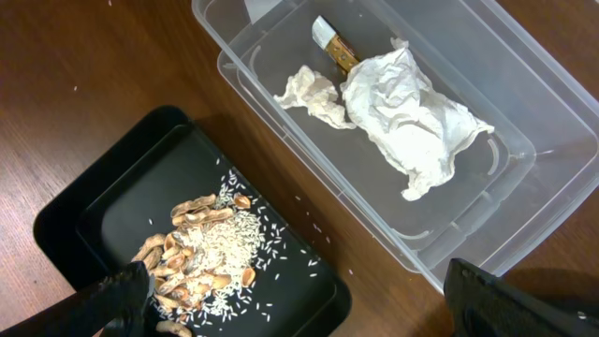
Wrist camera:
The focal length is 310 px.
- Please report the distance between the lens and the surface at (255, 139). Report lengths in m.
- 0.336 m.
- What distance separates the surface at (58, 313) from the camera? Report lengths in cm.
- That's 6.3 cm.
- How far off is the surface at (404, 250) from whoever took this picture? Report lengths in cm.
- It's roughly 22.2 cm from the lens.
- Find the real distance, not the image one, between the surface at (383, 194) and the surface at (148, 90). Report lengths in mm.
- Close to 287 mm.
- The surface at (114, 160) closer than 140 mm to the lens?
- No.
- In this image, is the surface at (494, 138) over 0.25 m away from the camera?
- Yes.
